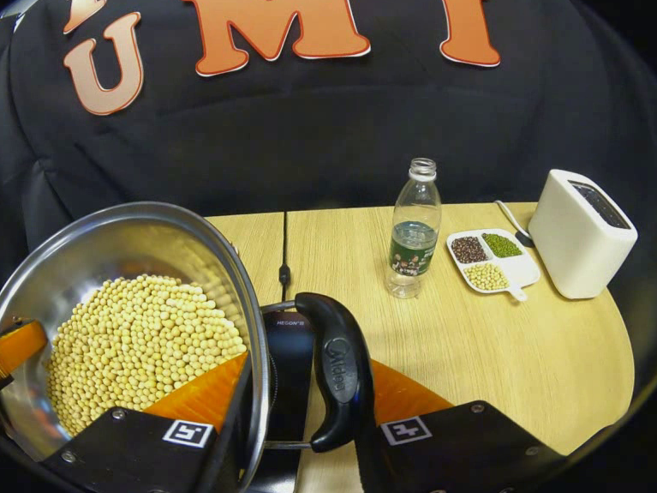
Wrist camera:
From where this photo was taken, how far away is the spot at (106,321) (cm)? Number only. 15.7
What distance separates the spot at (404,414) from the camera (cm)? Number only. 7.6
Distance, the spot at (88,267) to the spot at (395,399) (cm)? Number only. 25.0
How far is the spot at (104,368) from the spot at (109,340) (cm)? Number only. 2.7
